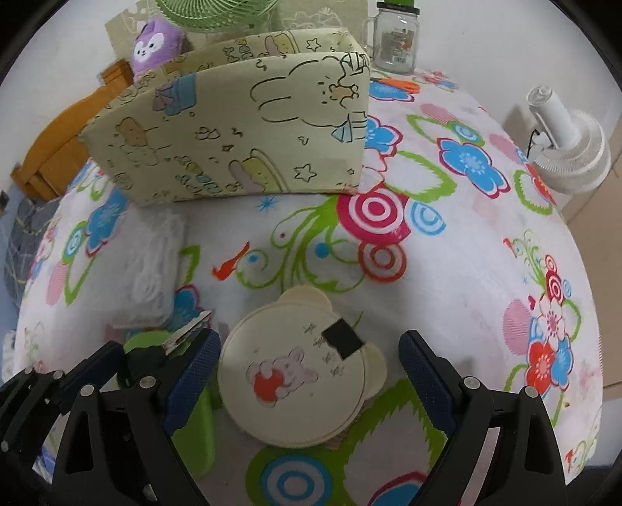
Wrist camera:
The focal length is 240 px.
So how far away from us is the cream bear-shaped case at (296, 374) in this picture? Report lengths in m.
0.104

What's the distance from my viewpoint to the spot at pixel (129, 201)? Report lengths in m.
0.187

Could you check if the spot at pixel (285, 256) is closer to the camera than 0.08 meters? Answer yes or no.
no

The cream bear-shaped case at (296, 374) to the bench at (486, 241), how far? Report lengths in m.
0.153

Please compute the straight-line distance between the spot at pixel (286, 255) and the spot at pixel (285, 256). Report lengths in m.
0.001

